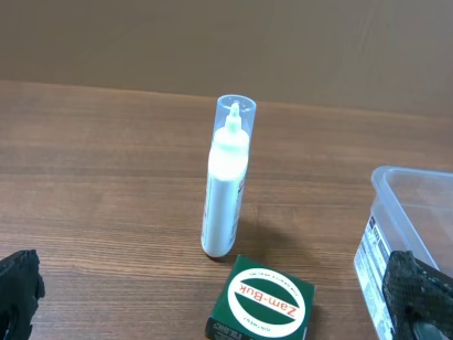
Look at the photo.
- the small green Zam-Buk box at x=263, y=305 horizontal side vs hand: right
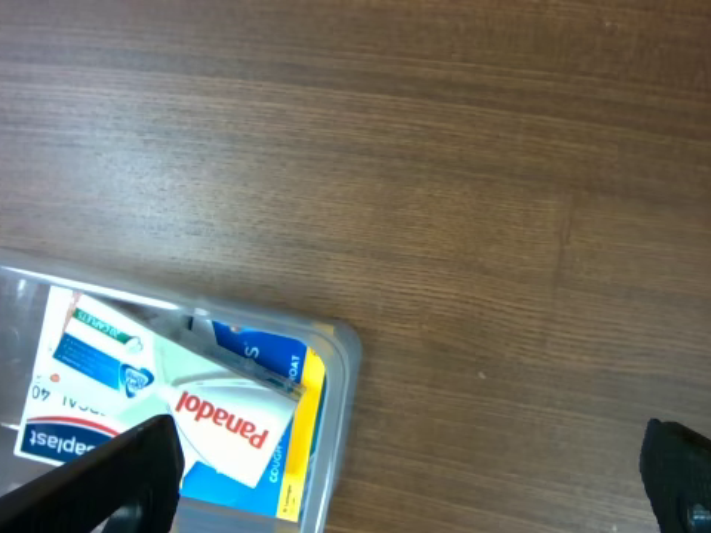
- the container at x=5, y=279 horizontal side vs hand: left
